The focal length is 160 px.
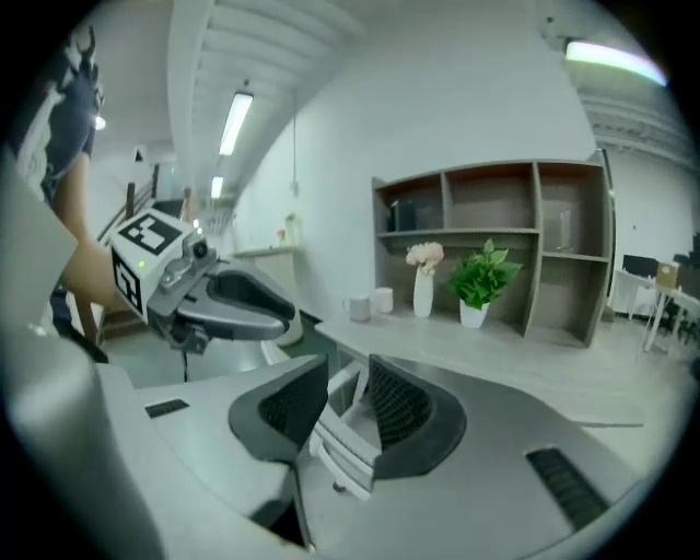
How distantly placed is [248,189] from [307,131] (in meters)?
2.045

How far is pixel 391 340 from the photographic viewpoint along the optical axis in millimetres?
502

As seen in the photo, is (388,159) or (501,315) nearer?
(501,315)

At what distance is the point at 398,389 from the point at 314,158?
60.60 inches

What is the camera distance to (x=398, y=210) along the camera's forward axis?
64.6cm

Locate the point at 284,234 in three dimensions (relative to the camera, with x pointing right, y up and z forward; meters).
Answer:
(-0.640, 0.426, 1.553)

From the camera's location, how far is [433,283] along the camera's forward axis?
0.708 metres

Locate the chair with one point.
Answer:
(341, 453)

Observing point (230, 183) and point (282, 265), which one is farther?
point (230, 183)

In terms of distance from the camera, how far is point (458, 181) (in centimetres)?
52.4

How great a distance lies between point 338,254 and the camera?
1.148 metres

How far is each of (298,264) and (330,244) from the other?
1.870 feet

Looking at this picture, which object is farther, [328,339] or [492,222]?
[328,339]

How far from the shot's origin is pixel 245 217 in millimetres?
2917

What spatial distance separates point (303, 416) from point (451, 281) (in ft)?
1.978

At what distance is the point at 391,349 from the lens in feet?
1.505

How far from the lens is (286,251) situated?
1138mm

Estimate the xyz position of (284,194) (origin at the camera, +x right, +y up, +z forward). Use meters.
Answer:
(-0.692, 0.895, 1.599)
